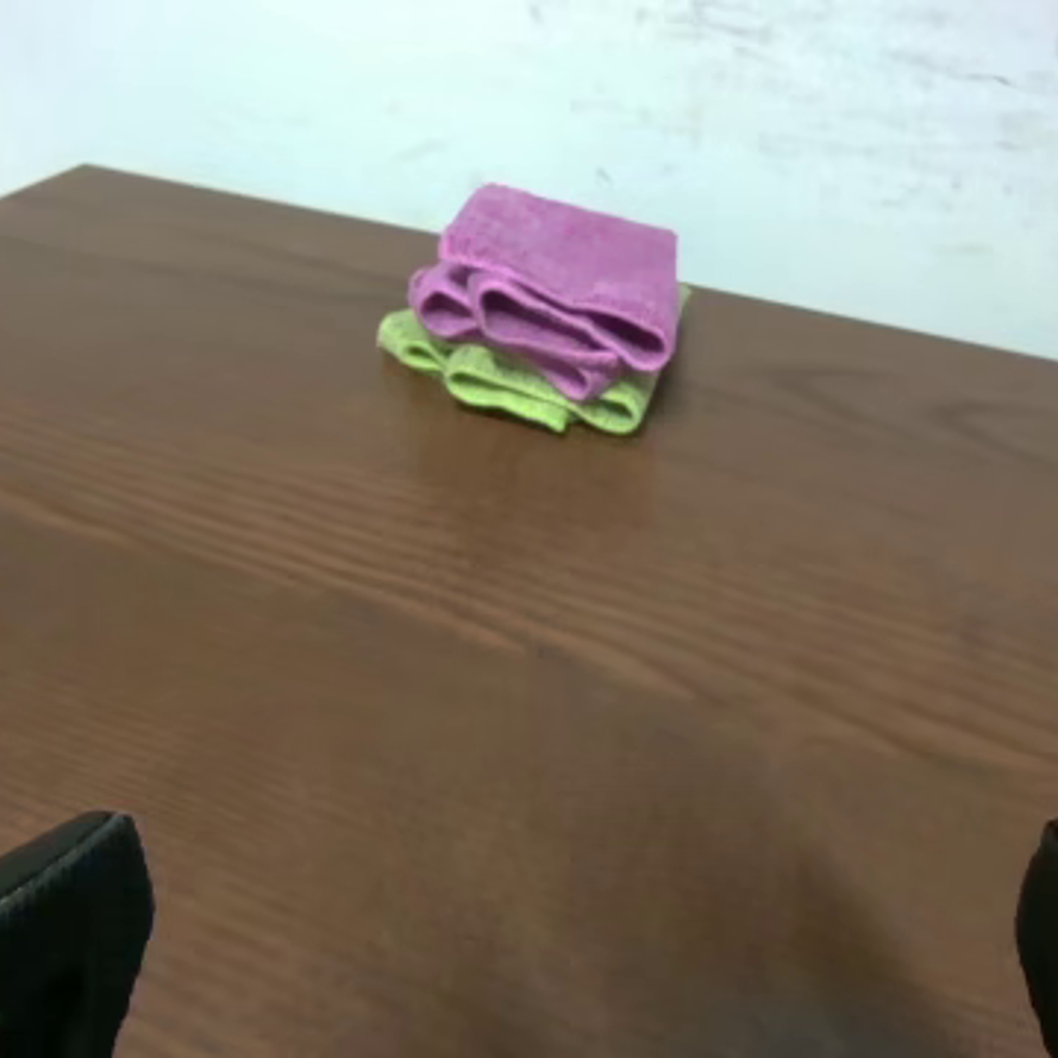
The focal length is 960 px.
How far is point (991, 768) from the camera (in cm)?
31.6
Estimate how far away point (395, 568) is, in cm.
36.8
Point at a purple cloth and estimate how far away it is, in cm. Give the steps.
Pixel: (553, 283)
Endpoints: (437, 265), (673, 328)
Size in pixels = √((673 − 437)² + (328 − 265)²) = 244 px
Real size ≈ 10.7 cm
Depth = focal length × real size ÷ size in pixels = 960 × 10.7 ÷ 244 = 42.1 cm
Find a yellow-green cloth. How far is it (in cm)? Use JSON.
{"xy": [489, 380], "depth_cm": 44.2}
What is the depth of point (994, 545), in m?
0.42
